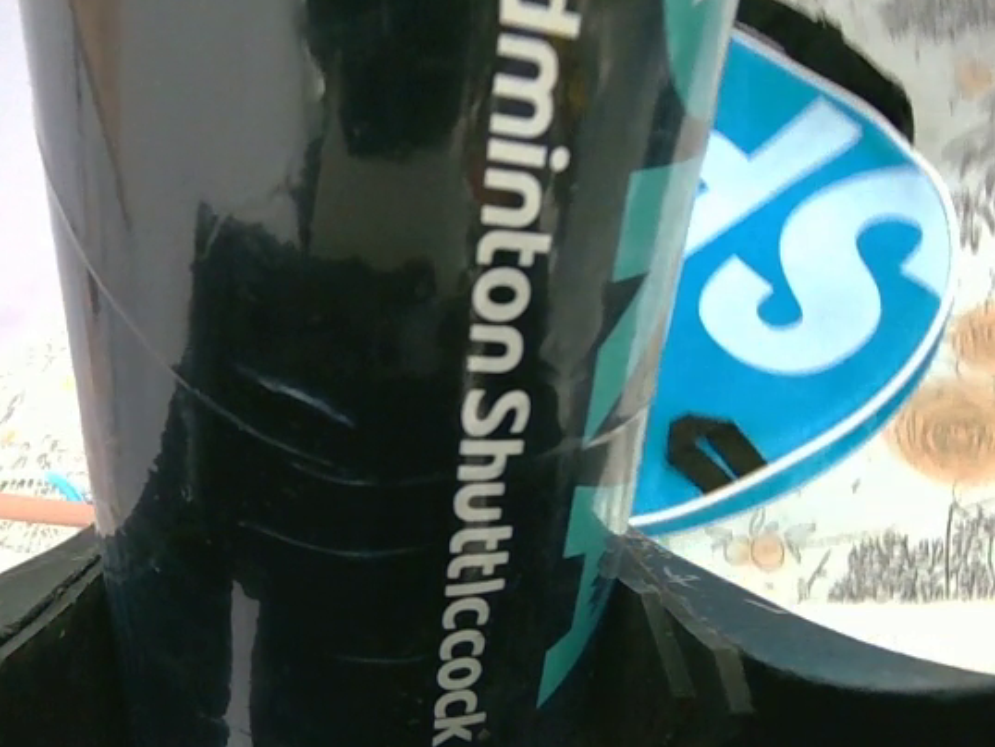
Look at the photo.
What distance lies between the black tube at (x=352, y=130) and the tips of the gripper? 10.1 centimetres.
